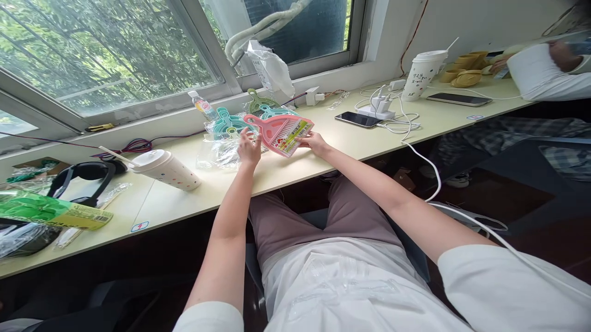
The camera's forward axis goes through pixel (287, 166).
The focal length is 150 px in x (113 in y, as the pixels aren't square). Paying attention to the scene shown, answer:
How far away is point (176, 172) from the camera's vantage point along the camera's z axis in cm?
36.1

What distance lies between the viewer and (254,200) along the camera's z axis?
0.624m

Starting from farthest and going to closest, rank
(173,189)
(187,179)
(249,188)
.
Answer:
1. (173,189)
2. (187,179)
3. (249,188)

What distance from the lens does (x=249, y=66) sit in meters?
0.808

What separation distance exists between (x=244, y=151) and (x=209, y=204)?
20.3cm

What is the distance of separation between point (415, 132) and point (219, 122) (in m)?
0.676

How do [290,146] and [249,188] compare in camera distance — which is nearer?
[249,188]

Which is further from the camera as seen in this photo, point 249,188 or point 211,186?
point 211,186

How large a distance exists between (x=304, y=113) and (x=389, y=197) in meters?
0.646

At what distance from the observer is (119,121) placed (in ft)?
2.148

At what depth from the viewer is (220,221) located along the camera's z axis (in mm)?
287

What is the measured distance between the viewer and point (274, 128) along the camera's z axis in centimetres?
44.5

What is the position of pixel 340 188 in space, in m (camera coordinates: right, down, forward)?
(0.203, 0.110, 0.560)

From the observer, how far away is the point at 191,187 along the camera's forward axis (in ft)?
1.362

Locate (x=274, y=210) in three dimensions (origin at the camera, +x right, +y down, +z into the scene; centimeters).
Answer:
(-4.7, 21.2, 53.9)

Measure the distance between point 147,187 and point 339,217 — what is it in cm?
63.9

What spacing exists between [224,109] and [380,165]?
1.094 metres

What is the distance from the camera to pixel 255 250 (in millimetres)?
463

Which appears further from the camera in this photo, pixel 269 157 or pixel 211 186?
pixel 269 157

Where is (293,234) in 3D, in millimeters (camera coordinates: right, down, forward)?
(18, 270, 442)

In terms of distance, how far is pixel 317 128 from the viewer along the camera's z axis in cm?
73.9

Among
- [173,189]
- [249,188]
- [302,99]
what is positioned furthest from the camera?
[302,99]

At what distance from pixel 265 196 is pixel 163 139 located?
2.174 feet
